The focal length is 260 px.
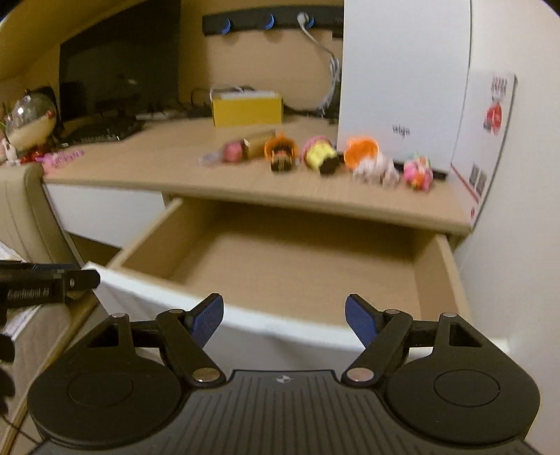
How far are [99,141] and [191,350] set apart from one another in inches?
34.61

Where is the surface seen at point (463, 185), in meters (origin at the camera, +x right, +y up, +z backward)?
(0.262, 0.074, -0.319)

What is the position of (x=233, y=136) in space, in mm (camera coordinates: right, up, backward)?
(-123, 230, -571)

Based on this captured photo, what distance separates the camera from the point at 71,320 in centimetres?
60.5

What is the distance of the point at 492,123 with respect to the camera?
0.23 metres

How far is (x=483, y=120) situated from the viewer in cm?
25.1

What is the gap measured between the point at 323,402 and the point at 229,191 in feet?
1.09

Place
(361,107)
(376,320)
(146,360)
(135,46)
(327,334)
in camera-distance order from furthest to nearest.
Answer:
(135,46)
(361,107)
(327,334)
(376,320)
(146,360)

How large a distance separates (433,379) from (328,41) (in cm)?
84.8

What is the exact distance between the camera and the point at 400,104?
1.135ft

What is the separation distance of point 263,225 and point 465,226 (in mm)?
350

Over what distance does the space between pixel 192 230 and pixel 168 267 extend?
0.273ft

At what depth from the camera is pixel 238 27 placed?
637mm

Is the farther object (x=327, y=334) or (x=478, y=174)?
(x=478, y=174)

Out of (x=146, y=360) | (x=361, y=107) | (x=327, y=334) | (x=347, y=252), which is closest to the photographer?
(x=146, y=360)

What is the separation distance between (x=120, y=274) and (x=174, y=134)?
0.51 m

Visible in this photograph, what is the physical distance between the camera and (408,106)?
0.34 meters

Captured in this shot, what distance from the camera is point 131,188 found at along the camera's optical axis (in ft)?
1.30

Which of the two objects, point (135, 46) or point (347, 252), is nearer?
point (347, 252)

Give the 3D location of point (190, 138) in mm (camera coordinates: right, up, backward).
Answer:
(-236, 237, -578)

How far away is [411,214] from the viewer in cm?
30.9

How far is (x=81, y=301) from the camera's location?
2.208ft

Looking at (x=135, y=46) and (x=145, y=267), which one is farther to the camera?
(x=135, y=46)
